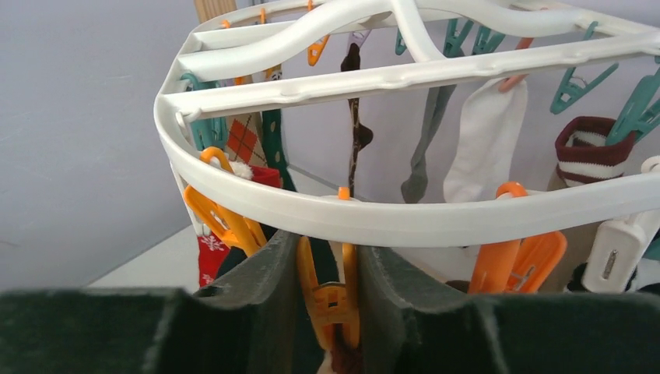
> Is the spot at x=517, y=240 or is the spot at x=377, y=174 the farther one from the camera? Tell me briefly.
I'd go with the spot at x=377, y=174.
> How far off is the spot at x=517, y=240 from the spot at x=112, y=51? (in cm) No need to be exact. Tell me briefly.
~71 centimeters
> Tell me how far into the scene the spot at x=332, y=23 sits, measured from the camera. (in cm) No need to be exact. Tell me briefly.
Roughly 24 centimeters from the viewpoint.
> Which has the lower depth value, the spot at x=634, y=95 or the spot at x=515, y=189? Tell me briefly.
Going with the spot at x=515, y=189.
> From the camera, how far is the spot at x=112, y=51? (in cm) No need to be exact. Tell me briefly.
About 60 centimeters.
